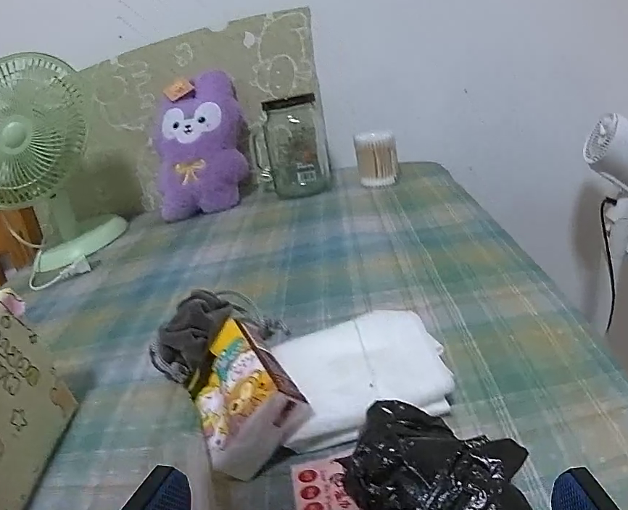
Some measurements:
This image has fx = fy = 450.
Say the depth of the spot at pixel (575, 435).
0.173 m.
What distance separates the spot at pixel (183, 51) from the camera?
0.643 m.
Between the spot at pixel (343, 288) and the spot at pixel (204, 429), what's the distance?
0.173 m.
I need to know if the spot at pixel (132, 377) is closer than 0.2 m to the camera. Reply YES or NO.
NO.
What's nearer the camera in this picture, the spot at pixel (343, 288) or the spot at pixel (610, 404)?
The spot at pixel (610, 404).
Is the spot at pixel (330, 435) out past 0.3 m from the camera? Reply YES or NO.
NO.
